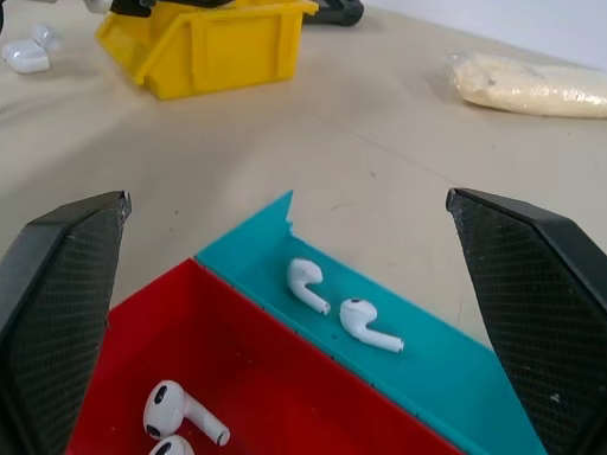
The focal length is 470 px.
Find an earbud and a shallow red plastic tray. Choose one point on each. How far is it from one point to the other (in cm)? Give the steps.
Earbud: at (357, 312), depth ≈ 22.1 cm
Shallow red plastic tray: at (187, 329), depth ≈ 21.4 cm
Gap in the image plane ≈ 7.9 cm
Depth gap = 22.1 - 21.4 = 0.7 cm
Straight-line distance = √(gap in the image plane² + depth gap²) = √(7.9² + 0.7²) = 7.9 cm
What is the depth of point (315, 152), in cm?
36.7
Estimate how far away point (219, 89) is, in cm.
44.2
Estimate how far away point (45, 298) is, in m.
0.07
